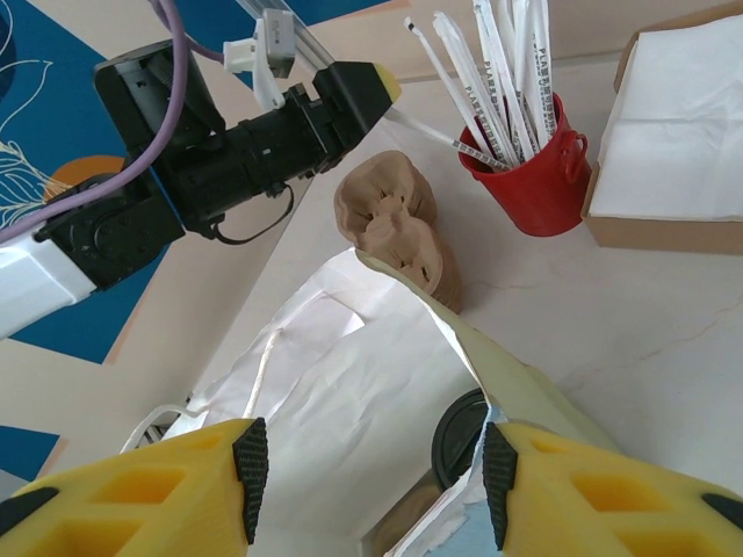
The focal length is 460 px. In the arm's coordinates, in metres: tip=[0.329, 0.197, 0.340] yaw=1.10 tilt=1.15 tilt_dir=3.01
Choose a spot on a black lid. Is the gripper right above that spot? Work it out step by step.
Black lid: at (460, 426)
Going straight down, the gripper lands at: (658, 532)
Offset right in the image: about -0.080 m
Offset up in the image: about 0.059 m
Image right, in the arm's axes = (cos(yaw), sin(yaw)) = (cos(1.10), sin(1.10)) = (0.454, 0.891)
Image up, in the arm's axes = (-sin(yaw), cos(yaw)) = (-0.891, 0.454)
Move = offset right * image right + offset up * image up = -0.080 * (0.454, 0.891) + 0.059 * (-0.891, 0.454) = (-0.089, -0.044) m
New position = tip + move = (0.329, 0.197) + (-0.089, -0.044) = (0.240, 0.153) m
Length of the move = sqrt((-0.089)^2 + (-0.044)^2) = 0.099 m
Lined up (within 0.02 m)? 0.099 >= 0.02, so no
